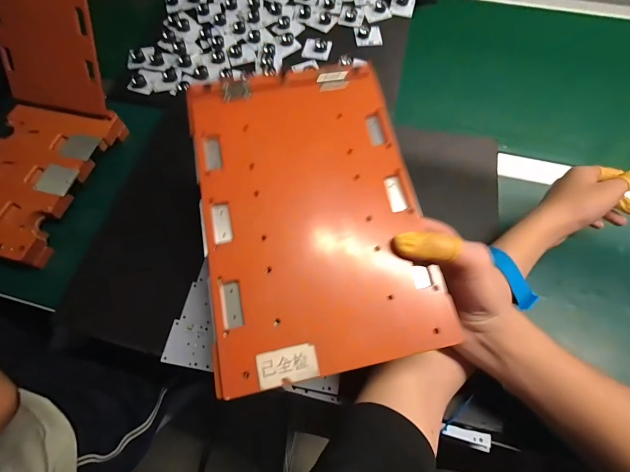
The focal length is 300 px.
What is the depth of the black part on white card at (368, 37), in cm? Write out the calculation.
Endpoints: (354, 36), (381, 36)
Actual size ≈ 5.0 cm
Size in pixels = 381 - 354 = 27 px
Depth = focal length * actual size / size in pixels = 300 * 5.0 / 27 = 55.6 cm
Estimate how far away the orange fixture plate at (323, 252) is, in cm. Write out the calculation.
Endpoints: (263, 77), (334, 375)
Actual size ≈ 23.7 cm
Size in pixels = sqrt((334 - 263)^2 + (375 - 77)^2) = 306 px
Depth = focal length * actual size / size in pixels = 300 * 23.7 / 306 = 23.2 cm
